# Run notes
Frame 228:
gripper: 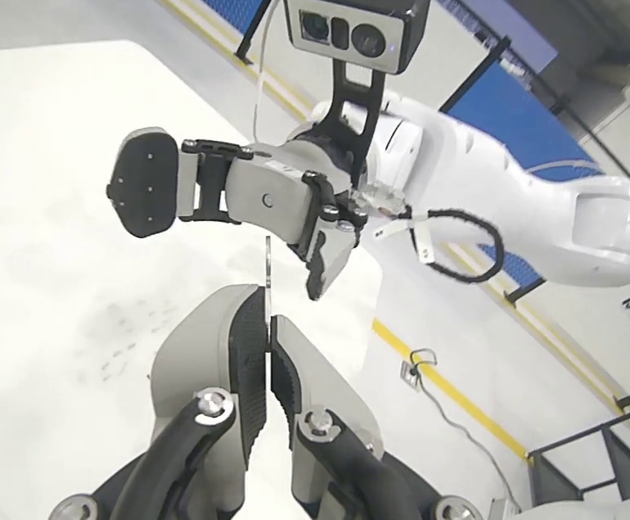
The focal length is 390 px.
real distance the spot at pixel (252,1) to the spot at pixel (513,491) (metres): 3.56
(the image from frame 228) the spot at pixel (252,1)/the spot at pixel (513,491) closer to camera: spot at pixel (513,491)
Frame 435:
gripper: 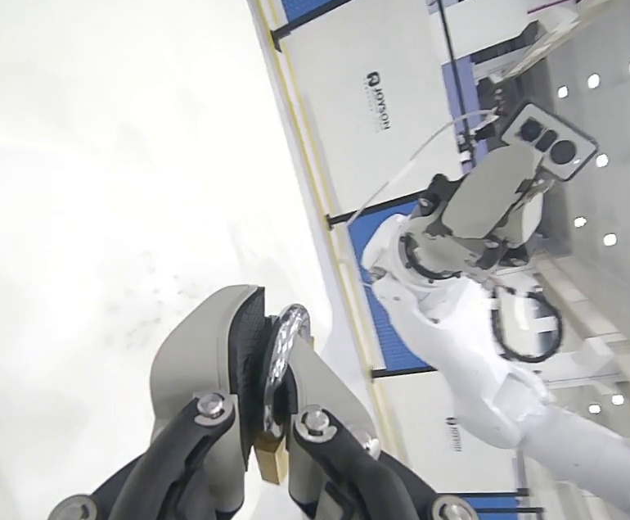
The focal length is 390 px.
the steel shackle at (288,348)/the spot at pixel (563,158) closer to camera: steel shackle at (288,348)
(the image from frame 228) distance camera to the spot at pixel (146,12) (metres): 2.69
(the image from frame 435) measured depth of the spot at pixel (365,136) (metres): 3.29
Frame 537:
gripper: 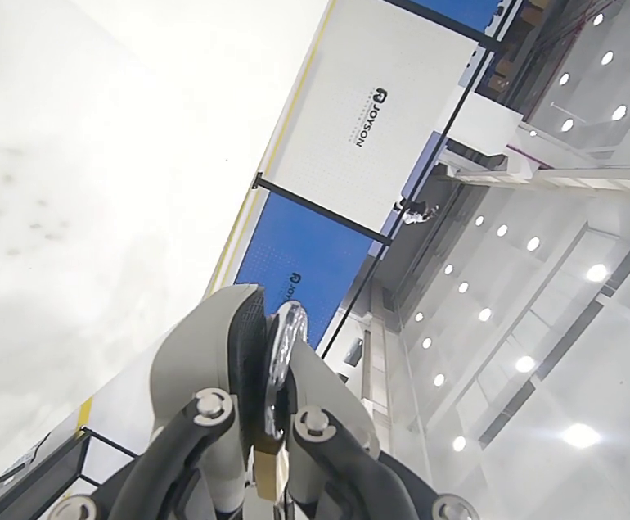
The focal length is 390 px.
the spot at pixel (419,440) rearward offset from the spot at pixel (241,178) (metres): 8.42
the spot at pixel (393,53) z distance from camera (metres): 3.02
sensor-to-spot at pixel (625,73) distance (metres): 7.84
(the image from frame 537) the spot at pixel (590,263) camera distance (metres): 7.81
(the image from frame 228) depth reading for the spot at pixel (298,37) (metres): 0.23
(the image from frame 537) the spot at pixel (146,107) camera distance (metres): 0.27
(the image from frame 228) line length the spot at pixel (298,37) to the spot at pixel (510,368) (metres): 2.98
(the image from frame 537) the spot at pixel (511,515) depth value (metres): 6.54
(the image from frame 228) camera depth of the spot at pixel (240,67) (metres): 3.19
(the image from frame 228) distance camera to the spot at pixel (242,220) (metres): 0.25
